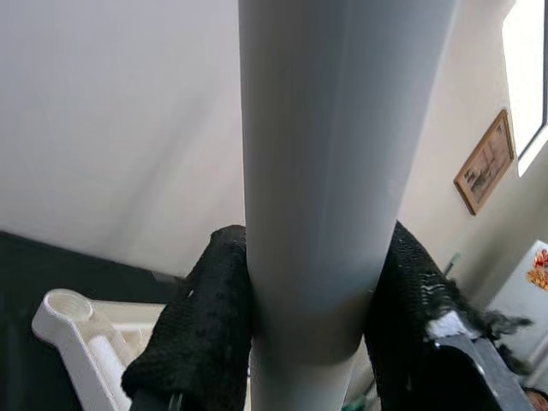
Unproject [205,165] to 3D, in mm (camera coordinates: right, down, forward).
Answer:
(-143, -77, 700)

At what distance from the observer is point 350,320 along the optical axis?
7.1 cm

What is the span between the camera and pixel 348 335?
0.243 ft

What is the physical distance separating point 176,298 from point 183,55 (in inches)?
23.09

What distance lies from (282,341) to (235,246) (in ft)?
0.074

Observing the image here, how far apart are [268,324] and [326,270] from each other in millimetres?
21

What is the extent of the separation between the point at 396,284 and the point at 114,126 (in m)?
0.578

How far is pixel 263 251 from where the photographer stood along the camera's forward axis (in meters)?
0.065

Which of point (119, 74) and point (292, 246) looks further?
point (119, 74)

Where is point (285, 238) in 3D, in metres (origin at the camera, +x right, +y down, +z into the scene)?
(0.002, 0.006, 0.061)

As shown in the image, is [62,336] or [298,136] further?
[62,336]

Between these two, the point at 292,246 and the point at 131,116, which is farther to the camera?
the point at 131,116

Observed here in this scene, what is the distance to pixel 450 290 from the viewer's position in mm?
62

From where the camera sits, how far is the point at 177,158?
65.2 cm

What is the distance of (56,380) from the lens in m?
0.356

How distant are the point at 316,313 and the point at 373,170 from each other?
0.030 meters

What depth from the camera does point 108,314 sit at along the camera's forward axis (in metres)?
0.462

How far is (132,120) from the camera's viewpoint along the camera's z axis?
0.566m

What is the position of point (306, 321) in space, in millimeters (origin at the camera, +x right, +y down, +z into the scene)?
(6, 23, 69)

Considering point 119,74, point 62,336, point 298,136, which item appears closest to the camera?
point 298,136

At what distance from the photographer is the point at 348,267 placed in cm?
6.2

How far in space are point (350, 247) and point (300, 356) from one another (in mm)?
31

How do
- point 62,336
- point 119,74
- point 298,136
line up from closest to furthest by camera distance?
1. point 298,136
2. point 62,336
3. point 119,74
